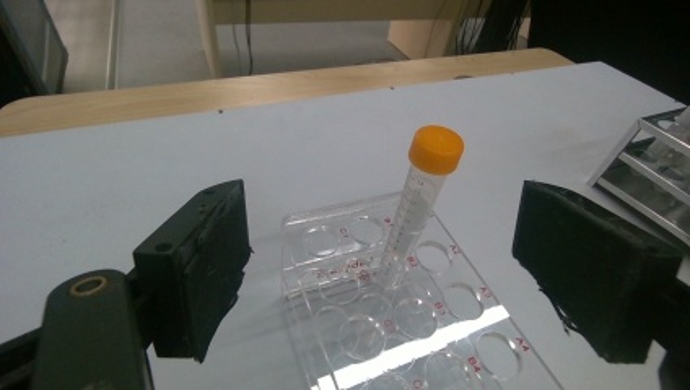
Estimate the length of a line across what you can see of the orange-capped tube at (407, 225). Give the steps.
Real size ≈ 7.2 cm
Edge pixels: (385, 284), (444, 128)
Apparent size = sqrt((444 - 385)^2 + (284 - 128)^2) = 167 px
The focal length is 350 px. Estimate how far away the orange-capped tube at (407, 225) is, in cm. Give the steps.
Depth = focal length * real size / apparent size = 350 * 7.2 / 167 = 15.1 cm
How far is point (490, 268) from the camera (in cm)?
25.2
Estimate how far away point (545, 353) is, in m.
0.211
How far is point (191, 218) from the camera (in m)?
0.076
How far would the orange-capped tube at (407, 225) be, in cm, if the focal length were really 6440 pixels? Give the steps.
Depth = focal length * real size / apparent size = 6440 * 7.2 / 167 = 277.7 cm
